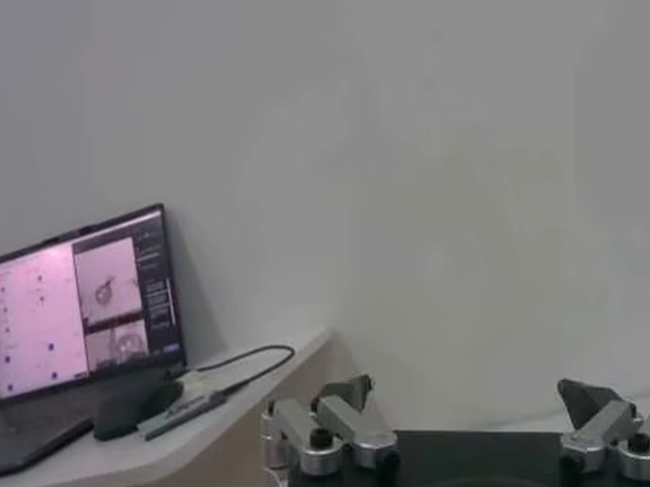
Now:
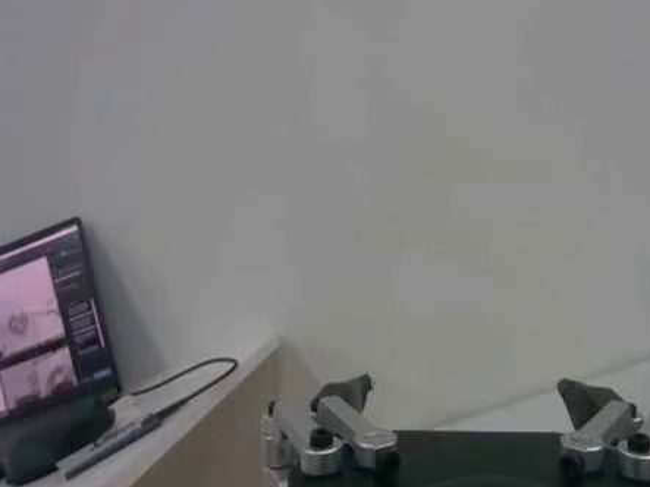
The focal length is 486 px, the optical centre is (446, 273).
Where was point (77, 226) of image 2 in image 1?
[160, 211]
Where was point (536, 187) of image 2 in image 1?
[590, 209]
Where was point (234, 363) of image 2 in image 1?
[290, 351]
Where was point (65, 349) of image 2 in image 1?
[141, 322]
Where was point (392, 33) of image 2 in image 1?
[463, 52]
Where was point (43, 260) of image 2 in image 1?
[129, 240]
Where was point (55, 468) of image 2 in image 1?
[136, 429]
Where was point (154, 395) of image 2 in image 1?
[218, 373]
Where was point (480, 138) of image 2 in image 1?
[539, 158]
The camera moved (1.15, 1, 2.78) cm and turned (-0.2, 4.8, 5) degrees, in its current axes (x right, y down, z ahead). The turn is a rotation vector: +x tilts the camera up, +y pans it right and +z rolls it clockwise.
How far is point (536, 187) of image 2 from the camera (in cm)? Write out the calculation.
In image 1: (590, 209)
Lens distortion: small
Without the rotation = (590, 209) rotated by (0.2, -4.8, -5) degrees = (541, 198)
Parallax in y = 198 - 187 = 11 px
Pixels from centre = 198 - 273 = -75 px
Depth = (focal length × move down - pixels from centre × move ahead) / parallax = (486 × 1 - (-75) × 2.78) / 11 = (486 - (-208.5)) / 11 = 694.5 / 11 = 63.1 cm
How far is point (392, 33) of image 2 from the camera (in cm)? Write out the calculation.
In image 1: (463, 52)
Lens distortion: small
Without the rotation = (463, 52) rotated by (0.2, -4.8, -5) degrees = (403, 51)
Parallax in y = 51 - 33 = 18 px
Pixels from centre = 51 - 273 = -222 px
Depth = (focal length × move down - pixels from centre × move ahead) / parallax = (486 × 1 - (-222) × 2.78) / 18 = (486 - (-617.16)) / 18 = 1103.16 / 18 = 61.3 cm
